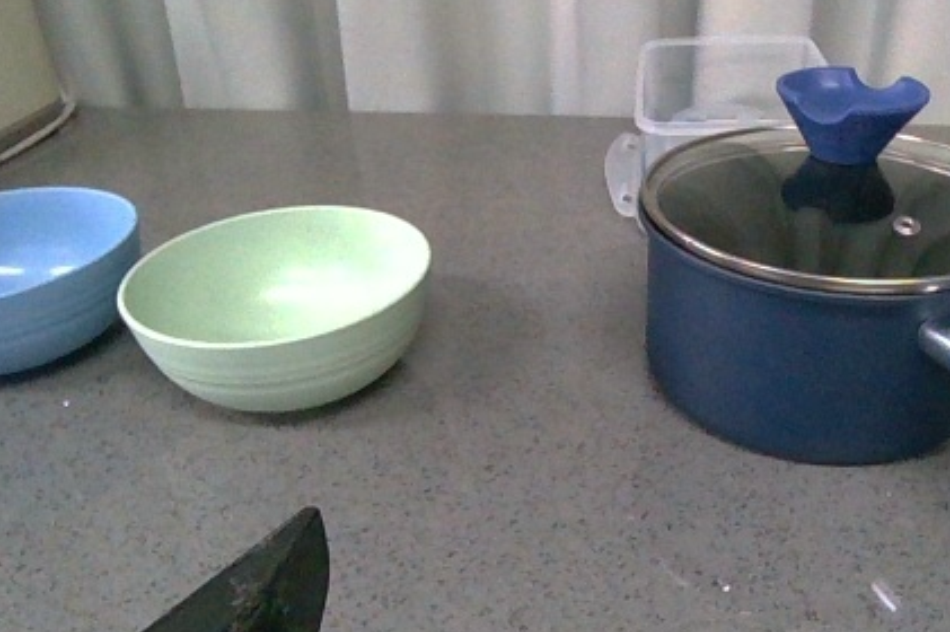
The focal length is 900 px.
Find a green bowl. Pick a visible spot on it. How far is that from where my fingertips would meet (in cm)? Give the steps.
Where the fingertips would meet: at (676, 533), depth ≈ 10.0 cm
Green bowl: at (267, 310), depth ≈ 45.4 cm
Ahead = object depth − fingertip depth = 45.4 − 10.0 = 35.4 cm
Right of the fingertips ≈ -17.9 cm
Down from the fingertips ≈ -3.3 cm
Straight-line distance = √(ahead² + right² + down²) = √(35.4² + (-17.9)² + (-3.3)²) = 39.8 cm
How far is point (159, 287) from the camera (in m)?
0.410
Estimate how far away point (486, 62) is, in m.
0.770
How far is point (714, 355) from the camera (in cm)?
36.3
